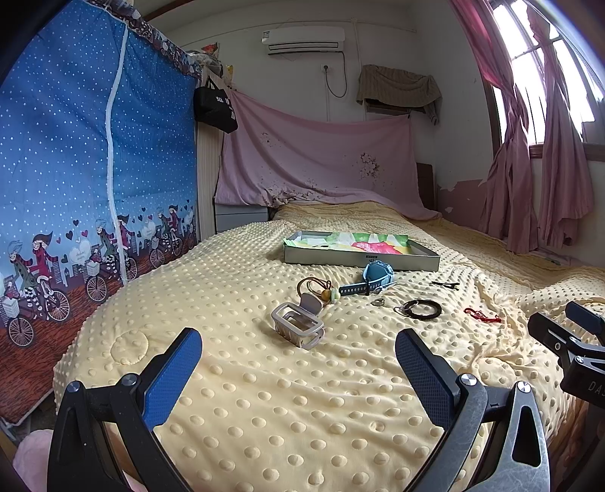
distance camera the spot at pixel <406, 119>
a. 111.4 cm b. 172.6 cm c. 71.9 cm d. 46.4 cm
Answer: b.
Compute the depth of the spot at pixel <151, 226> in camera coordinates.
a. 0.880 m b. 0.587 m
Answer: a.
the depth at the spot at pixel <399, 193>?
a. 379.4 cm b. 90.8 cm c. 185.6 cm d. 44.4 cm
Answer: c.
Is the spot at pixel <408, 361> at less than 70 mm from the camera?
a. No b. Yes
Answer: a.
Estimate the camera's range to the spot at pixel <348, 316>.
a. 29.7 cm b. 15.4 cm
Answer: a.
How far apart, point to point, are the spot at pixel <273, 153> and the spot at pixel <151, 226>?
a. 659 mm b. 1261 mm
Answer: b.
